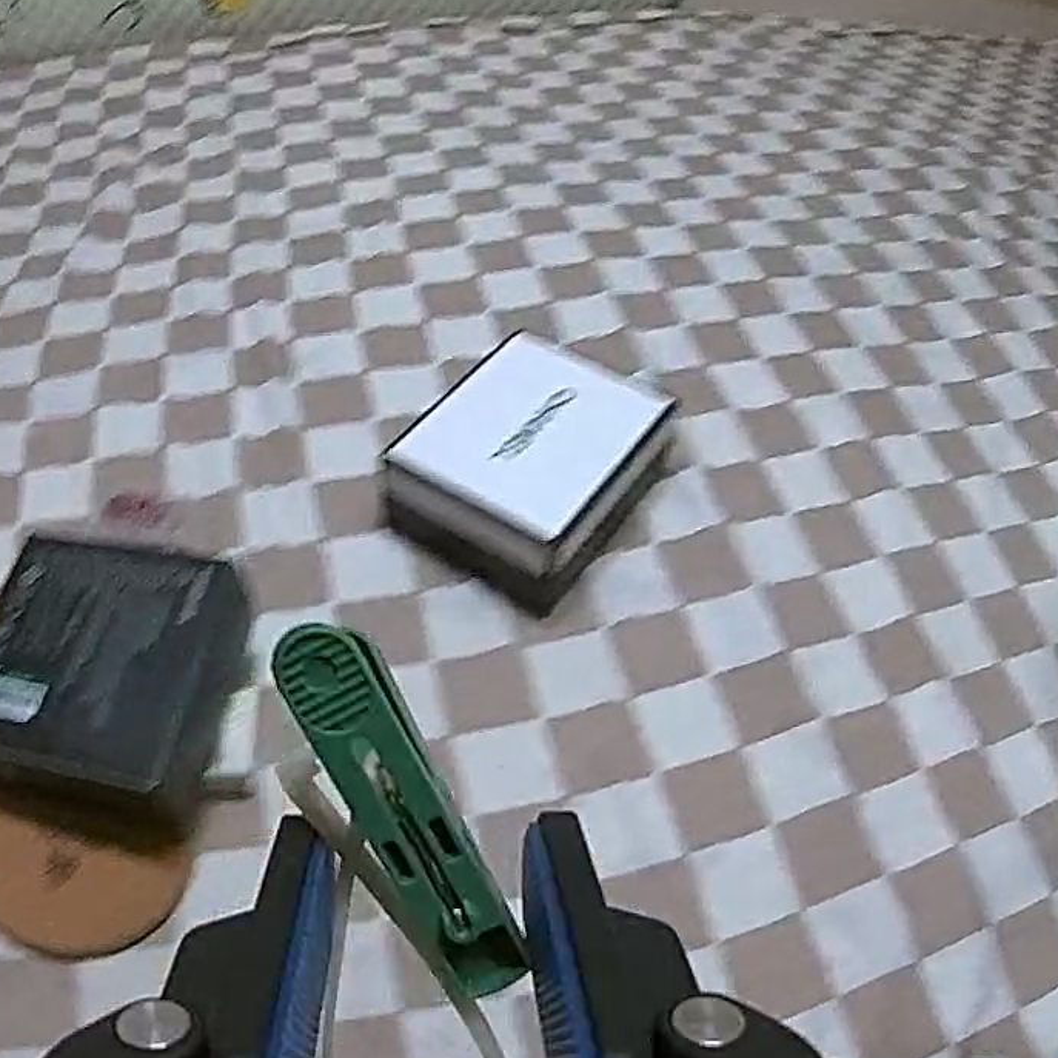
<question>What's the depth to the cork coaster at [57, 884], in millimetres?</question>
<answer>about 336 millimetres</answer>
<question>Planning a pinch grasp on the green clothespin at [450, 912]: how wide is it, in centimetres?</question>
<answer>about 1.3 centimetres</answer>
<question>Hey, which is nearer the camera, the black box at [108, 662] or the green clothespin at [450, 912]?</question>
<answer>the green clothespin</answer>
